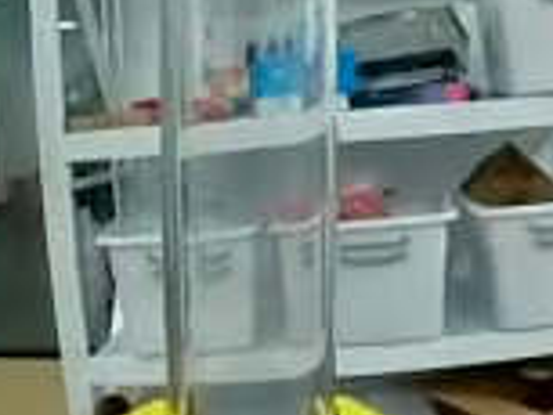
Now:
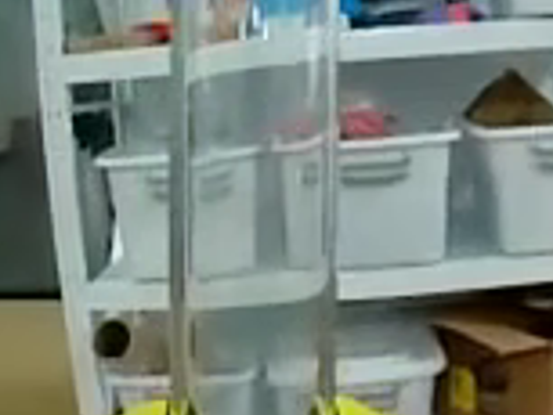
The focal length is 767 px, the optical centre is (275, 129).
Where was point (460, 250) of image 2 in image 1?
[458, 326]
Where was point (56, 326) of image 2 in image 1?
[54, 386]
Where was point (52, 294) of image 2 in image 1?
[50, 353]
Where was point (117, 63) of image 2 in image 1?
[117, 141]
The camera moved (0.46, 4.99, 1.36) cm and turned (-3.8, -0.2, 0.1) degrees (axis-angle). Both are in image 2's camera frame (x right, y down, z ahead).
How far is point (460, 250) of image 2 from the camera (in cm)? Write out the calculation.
In image 1: (458, 326)
Lens distortion: too large to triangulate
Depth by eye ≈ 134.4 cm
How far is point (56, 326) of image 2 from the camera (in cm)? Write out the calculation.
In image 1: (54, 386)
Lens distortion: too large to triangulate
Depth by eye ≈ 284.5 cm
